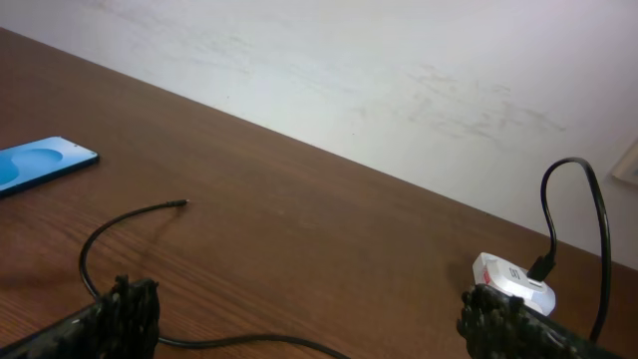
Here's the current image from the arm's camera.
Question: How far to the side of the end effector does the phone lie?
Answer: left 32.3 cm

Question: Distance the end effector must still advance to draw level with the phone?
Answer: about 27.1 cm

